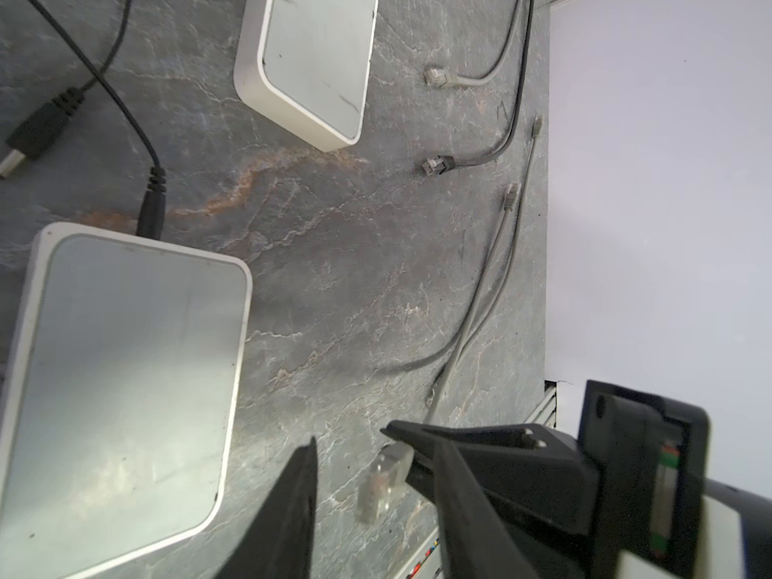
Someone sees this photo reflected in a mirror. Which half, right or left, should they look at to find the white switch at <113, 393>?
right
Starting from the centre of the picture, which direction leads toward the white switch at <113, 393>, left or right?
left
